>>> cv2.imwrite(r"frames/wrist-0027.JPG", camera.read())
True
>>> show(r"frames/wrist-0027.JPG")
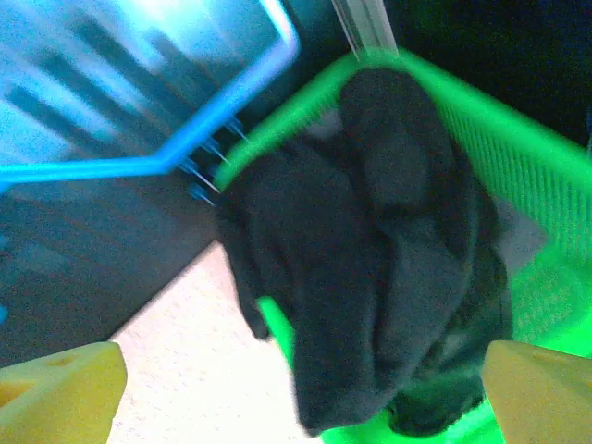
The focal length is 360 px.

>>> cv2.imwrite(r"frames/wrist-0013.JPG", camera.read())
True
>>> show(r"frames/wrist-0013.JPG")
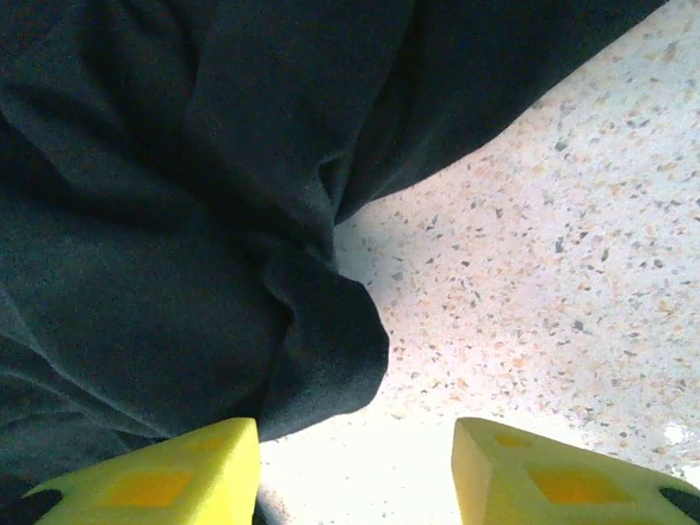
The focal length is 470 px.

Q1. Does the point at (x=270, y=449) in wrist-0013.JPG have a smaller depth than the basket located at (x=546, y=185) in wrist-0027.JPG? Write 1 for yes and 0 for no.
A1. 1

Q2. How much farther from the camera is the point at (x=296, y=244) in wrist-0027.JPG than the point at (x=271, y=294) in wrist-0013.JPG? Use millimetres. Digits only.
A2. 124

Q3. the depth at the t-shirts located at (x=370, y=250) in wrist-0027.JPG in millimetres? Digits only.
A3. 250

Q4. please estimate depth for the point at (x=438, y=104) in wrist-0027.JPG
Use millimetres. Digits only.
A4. 341

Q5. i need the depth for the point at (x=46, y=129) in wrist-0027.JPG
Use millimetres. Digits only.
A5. 338

